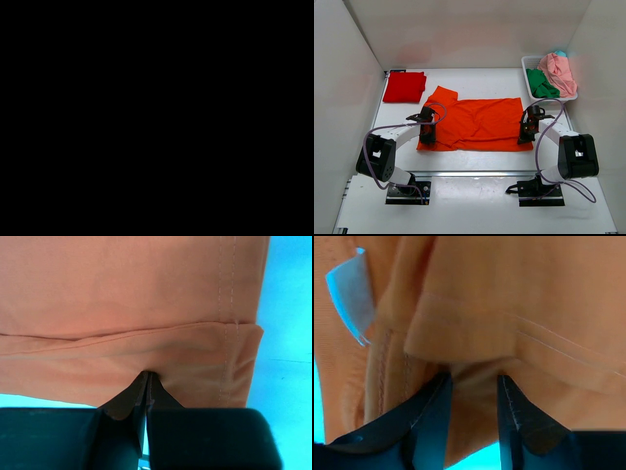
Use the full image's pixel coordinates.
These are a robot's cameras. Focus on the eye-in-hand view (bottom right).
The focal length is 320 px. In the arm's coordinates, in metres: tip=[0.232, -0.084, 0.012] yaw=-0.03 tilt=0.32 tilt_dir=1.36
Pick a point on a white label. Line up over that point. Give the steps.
White label: at (351, 297)
Spot straight below the gripper: (472, 381)
Gap right in the picture ≈ -0.044 m
Gap up in the picture ≈ 0.045 m
Picture right, in the arm's axes = (cos(yaw), sin(yaw)) = (cos(-0.03), sin(-0.03)) = (1.000, -0.030)
Picture up, in the arm's axes = (-sin(yaw), cos(yaw)) = (0.030, 1.000)
Move = gap right × picture right + gap up × picture up = -0.044 × (1.000, -0.030) + 0.045 × (0.030, 1.000) = (-0.043, 0.046) m
Goal = tip + move = (0.232, -0.084) + (-0.043, 0.046) = (0.189, -0.038) m
Length of the move = √((-0.043)² + 0.046²) = 0.063 m
Lined up already (within 0.02 m)? 0.063 ≥ 0.02, so no
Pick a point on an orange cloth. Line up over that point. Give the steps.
Orange cloth: at (572, 269)
Spot straight below the gripper: (472, 381)
Gap right in the picture ≈ 0.039 m
Gap up in the picture ≈ 0.053 m
Picture right, in the arm's axes = (cos(yaw), sin(yaw)) = (cos(-0.03), sin(-0.03)) = (1.000, -0.030)
Picture up, in the arm's axes = (-sin(yaw), cos(yaw)) = (0.030, 1.000)
Move = gap right × picture right + gap up × picture up = 0.039 × (1.000, -0.030) + 0.053 × (0.030, 1.000) = (0.041, 0.052) m
Goal = tip + move = (0.232, -0.084) + (0.041, 0.052) = (0.273, -0.032) m
Length of the move = √(0.041² + 0.052²) = 0.066 m
Lined up already (within 0.02 m)? 0.066 ≥ 0.02, so no
